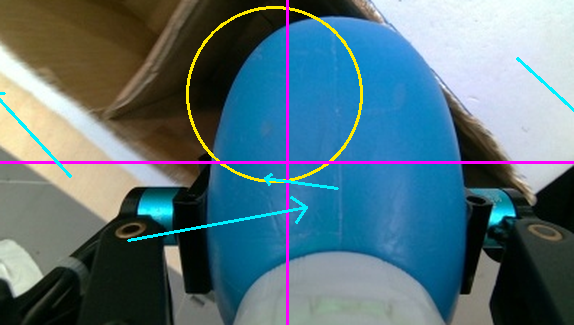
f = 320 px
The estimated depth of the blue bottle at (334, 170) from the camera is 2.7 inches.
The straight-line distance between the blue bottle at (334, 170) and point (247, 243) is 1.0 inches.
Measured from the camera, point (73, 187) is 13.6 inches away.
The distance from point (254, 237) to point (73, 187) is 14.1 inches.
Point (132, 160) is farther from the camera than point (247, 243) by 9.6 inches.
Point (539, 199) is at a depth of 15.1 inches.
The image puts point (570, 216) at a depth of 14.8 inches.
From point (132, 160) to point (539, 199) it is 18.7 inches.
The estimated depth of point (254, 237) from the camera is 2.7 inches.
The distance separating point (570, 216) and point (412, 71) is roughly 17.4 inches.
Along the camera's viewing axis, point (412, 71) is 3.1 inches out.
